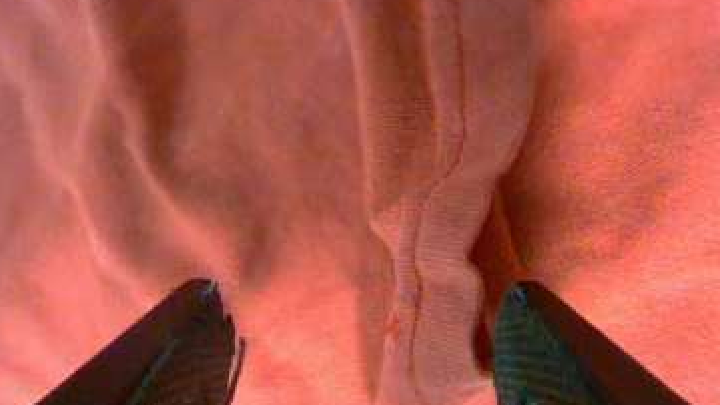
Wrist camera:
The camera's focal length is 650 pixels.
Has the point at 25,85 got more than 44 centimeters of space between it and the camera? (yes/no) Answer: no
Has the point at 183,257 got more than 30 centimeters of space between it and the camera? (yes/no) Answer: no
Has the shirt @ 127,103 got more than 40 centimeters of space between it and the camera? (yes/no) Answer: no
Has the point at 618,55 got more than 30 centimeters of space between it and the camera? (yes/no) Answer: no
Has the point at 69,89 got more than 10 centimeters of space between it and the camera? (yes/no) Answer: yes
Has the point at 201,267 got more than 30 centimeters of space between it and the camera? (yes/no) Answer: no
